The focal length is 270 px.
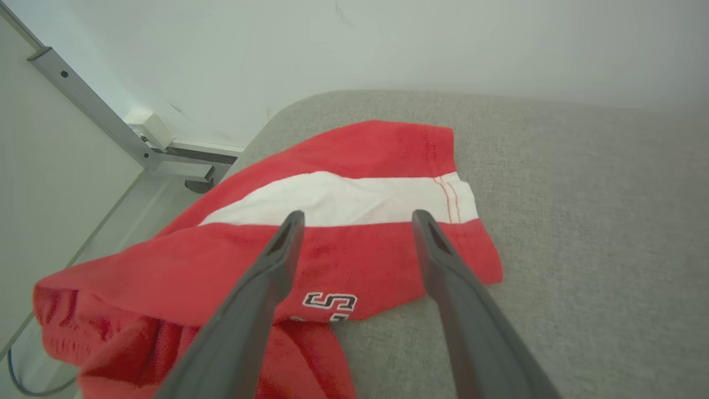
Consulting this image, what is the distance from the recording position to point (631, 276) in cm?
13.4

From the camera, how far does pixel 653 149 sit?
19.4cm

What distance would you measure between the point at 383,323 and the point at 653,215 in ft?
0.59

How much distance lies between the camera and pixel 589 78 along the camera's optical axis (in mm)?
300

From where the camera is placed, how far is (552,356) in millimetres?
118

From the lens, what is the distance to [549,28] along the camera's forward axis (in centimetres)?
27.9

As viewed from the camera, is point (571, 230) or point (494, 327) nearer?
point (494, 327)

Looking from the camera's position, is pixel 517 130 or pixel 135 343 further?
pixel 517 130

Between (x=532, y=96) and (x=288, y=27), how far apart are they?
0.34 m

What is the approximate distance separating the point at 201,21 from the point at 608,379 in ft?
1.87

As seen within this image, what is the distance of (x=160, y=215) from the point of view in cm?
65.3

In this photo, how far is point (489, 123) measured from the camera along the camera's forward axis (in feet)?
0.76

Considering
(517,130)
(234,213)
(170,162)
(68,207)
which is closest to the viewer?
(234,213)

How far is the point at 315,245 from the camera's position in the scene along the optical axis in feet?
0.52

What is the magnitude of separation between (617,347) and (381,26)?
1.219 feet

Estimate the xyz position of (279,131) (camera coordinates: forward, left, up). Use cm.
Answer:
(26.2, 7.5, 7.8)

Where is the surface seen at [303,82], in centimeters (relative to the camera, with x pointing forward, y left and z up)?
(41.5, 8.2, 20.1)
